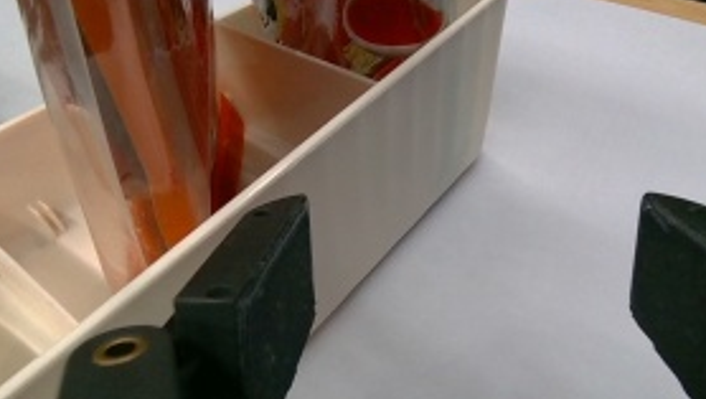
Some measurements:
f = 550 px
Q1. Point 313,85 vs the cream divided bin at 397,156: is the first one farther from the camera?
A1. Yep

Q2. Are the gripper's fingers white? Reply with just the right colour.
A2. Black.

Q3. Point 389,80 or point 676,41, which one's closer?
A3. Point 389,80

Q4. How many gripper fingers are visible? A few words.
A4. Two gripper fingers.

Q5. Depth comparison between point 82,54 and point 372,44: which is farther?
A5. Point 372,44

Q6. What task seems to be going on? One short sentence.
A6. A gripper seems to be picking items from or placing them into a compartmented container.

